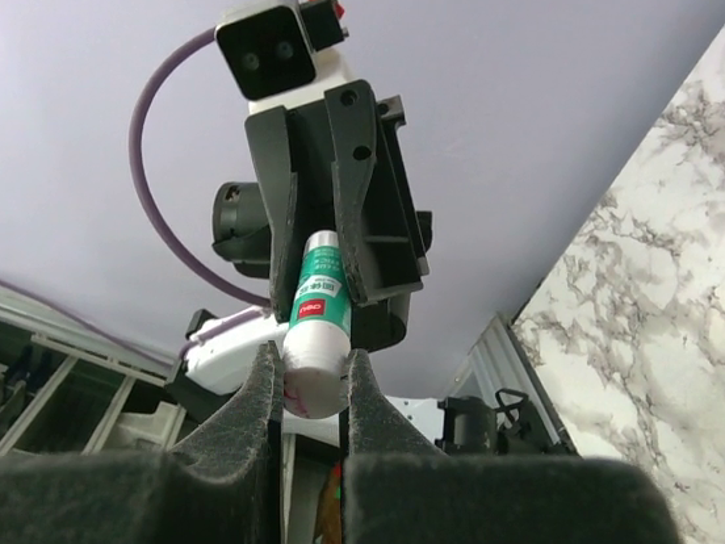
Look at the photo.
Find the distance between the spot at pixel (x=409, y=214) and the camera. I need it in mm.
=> 249 millimetres.
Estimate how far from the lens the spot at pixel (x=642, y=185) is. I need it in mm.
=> 644 millimetres.
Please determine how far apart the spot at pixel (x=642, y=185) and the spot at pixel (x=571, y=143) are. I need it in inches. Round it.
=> 5 inches.
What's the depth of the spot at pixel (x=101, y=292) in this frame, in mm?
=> 794 millimetres.
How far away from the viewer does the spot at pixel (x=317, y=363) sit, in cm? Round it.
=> 13 centimetres.
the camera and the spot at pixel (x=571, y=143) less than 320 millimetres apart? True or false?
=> False.
